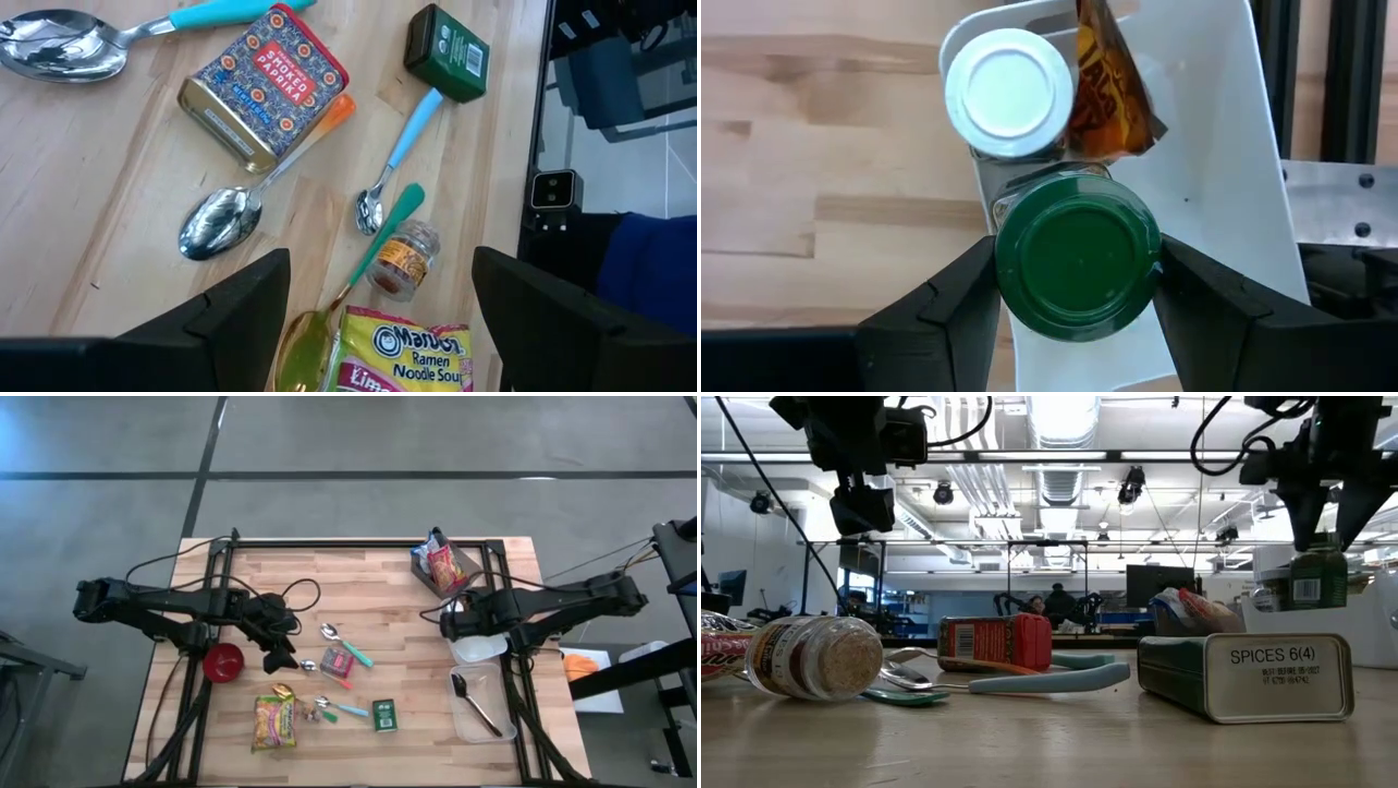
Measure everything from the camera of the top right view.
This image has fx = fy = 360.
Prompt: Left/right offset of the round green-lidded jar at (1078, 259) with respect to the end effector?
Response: Left by 0.1 in.

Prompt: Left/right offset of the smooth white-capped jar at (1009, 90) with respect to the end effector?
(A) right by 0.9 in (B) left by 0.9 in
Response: B

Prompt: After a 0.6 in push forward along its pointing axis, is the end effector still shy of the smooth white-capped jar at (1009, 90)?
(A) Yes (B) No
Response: A

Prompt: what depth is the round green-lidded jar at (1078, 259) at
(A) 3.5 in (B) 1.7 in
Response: A

